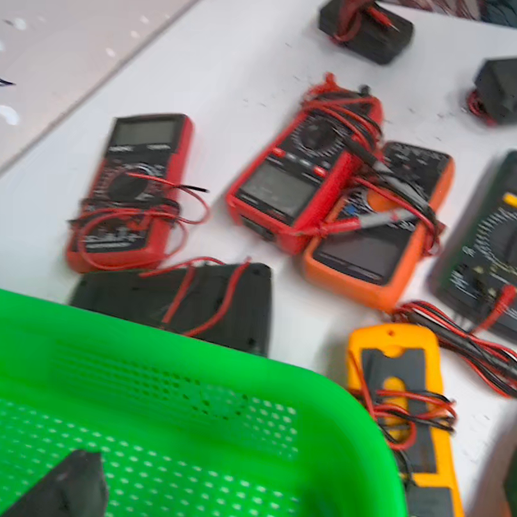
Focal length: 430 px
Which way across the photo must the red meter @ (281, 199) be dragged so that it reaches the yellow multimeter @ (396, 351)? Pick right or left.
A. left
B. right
B
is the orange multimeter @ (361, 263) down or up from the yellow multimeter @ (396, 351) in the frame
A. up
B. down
A
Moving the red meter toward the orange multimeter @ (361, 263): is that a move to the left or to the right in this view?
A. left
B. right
B
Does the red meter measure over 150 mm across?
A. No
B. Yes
A
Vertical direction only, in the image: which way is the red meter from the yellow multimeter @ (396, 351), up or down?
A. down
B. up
B
